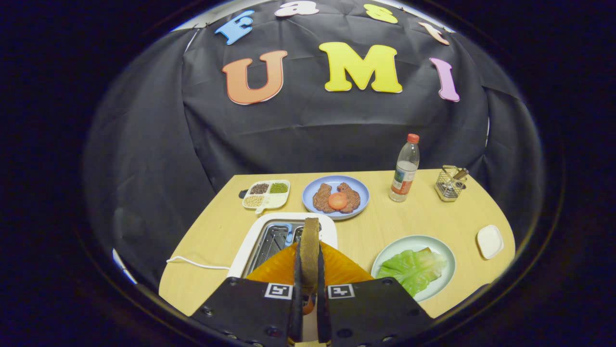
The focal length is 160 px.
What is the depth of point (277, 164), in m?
0.762
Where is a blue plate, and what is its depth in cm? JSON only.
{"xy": [334, 180], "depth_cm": 55.5}
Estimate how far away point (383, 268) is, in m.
0.228
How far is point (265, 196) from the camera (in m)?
0.506
